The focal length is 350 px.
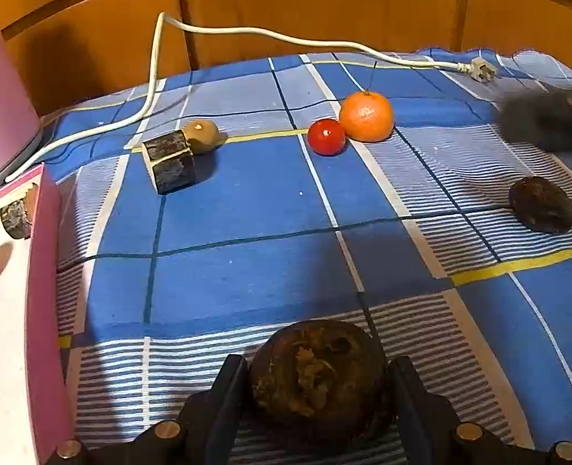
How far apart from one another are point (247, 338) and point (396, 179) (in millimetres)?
137

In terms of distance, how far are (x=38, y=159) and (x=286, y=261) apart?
0.920 feet

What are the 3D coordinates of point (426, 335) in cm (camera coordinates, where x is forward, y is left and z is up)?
(12.6, -5.6, -4.1)

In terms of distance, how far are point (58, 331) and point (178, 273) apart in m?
0.068

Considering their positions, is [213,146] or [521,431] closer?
[521,431]

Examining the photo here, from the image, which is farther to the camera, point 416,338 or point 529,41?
point 529,41

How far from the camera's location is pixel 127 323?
13.6cm

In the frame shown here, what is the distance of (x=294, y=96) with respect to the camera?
1.004ft

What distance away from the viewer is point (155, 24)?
363mm

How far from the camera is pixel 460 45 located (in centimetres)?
43.6

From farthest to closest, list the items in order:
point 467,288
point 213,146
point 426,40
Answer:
1. point 426,40
2. point 213,146
3. point 467,288

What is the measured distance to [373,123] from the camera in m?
0.229

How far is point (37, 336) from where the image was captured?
0.108 meters

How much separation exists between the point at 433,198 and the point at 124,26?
420 millimetres

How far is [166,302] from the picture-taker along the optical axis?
0.145m

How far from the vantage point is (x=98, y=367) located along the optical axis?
121 millimetres

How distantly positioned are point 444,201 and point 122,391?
194 millimetres

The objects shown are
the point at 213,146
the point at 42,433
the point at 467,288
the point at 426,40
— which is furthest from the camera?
the point at 426,40

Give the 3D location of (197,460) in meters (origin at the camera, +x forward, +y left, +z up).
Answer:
(0.062, 0.021, -0.049)

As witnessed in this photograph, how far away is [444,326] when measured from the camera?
0.128 metres

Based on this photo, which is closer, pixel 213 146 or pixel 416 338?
pixel 416 338

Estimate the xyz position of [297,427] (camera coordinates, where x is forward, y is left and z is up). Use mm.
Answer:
(86, -2, -54)

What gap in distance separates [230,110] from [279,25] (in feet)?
0.659
